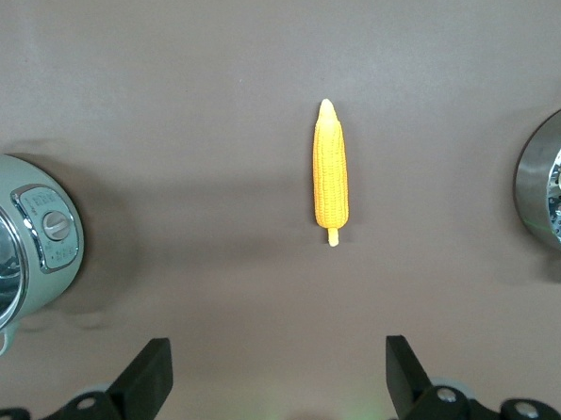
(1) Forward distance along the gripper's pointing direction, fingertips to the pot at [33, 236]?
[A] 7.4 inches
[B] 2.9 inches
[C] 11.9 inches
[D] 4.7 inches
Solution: C
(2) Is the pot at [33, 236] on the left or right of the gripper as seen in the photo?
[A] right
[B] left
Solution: B
